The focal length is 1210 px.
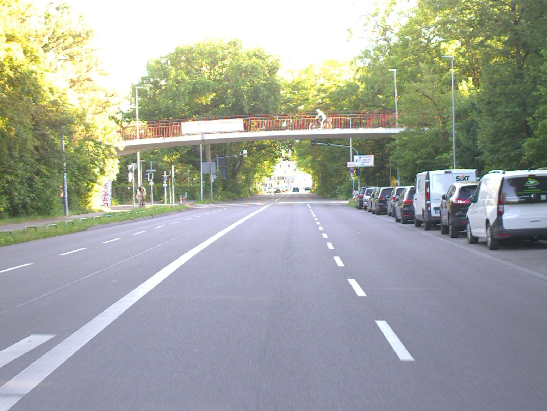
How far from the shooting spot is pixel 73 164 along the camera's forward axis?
201 ft

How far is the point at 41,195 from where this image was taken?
5666 cm

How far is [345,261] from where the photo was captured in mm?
23705

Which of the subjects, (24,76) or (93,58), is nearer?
(24,76)

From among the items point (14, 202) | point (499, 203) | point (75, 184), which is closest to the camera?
point (499, 203)

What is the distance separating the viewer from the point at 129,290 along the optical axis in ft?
55.9

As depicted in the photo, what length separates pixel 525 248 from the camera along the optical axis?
27.8 m

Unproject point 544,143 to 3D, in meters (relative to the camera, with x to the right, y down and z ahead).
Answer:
(10.44, -2.40, 46.72)

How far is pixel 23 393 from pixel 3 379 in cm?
61

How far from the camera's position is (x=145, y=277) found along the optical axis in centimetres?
1908

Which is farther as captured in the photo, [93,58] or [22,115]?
[93,58]

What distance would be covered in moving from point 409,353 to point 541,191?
668 inches

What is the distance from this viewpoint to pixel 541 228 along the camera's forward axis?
27.2 meters

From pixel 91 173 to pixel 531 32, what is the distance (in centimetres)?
3283

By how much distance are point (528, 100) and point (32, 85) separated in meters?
20.3

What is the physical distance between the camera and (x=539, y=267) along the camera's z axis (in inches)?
864

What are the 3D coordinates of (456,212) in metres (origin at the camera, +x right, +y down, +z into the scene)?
(5.41, 0.20, 35.77)

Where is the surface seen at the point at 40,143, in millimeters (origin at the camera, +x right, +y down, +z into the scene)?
(-9242, -2437, 47737)

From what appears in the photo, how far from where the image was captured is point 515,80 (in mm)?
49528

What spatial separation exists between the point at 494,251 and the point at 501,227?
1085 millimetres

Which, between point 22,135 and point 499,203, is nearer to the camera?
point 499,203

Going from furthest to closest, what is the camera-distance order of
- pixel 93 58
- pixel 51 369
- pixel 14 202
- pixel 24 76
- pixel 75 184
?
pixel 93 58 > pixel 75 184 > pixel 14 202 > pixel 24 76 > pixel 51 369

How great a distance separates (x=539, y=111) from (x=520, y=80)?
1.51 meters
